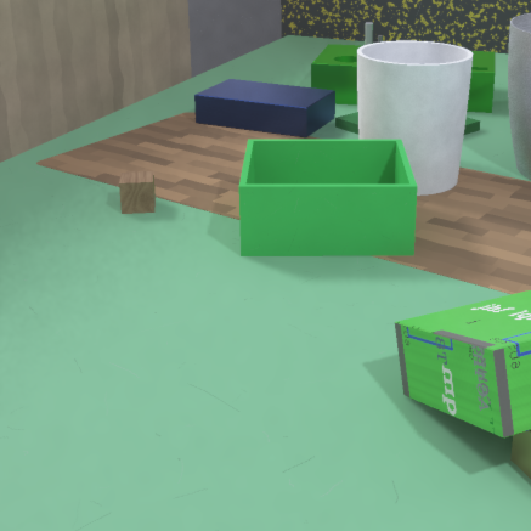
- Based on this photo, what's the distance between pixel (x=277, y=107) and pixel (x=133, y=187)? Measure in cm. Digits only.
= 22.4
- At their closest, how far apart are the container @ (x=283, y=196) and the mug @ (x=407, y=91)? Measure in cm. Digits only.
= 1.0
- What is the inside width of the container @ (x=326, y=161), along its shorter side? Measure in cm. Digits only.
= 9.4
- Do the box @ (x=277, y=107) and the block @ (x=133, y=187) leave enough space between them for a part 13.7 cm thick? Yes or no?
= yes
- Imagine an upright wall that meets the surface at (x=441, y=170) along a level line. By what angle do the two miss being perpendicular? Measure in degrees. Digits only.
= 86
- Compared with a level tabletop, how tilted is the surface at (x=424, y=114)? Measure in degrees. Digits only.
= 87
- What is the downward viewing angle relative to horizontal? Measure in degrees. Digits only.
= 26
